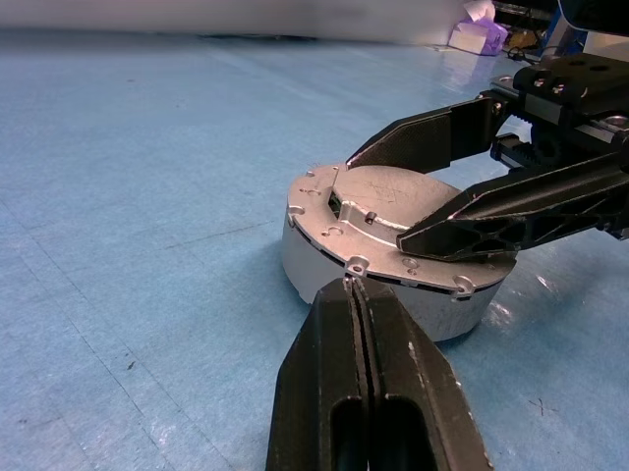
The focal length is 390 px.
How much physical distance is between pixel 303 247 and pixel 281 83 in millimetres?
332

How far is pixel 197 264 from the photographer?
167mm

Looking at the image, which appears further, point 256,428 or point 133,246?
point 133,246

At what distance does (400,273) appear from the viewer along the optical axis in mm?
124

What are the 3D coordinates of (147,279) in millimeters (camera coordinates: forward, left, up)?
(155, 67, -15)

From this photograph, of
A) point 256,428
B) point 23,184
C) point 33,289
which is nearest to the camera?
point 256,428

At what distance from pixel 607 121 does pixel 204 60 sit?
1.385ft

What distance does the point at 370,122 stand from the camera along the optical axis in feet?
1.214

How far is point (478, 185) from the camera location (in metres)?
0.126

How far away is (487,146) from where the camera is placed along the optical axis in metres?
0.177

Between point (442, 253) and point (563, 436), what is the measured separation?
3.05 inches

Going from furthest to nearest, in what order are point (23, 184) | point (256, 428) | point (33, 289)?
point (23, 184)
point (33, 289)
point (256, 428)

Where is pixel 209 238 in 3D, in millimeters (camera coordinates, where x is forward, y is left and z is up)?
(183, 49, 1)

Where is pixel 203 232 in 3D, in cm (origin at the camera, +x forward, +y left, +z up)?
(18.7, 5.3, 0.4)

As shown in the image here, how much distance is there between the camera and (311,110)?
369 mm

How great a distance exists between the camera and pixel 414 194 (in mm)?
155

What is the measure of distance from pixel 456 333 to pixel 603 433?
62mm

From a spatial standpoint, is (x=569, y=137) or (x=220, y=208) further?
(x=220, y=208)

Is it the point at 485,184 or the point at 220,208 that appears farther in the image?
the point at 220,208

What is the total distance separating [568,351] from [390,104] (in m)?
0.335

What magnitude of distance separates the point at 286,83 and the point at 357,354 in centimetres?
40.6

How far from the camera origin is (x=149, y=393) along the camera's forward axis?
11.9cm

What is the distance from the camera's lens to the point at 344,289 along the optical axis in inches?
3.39
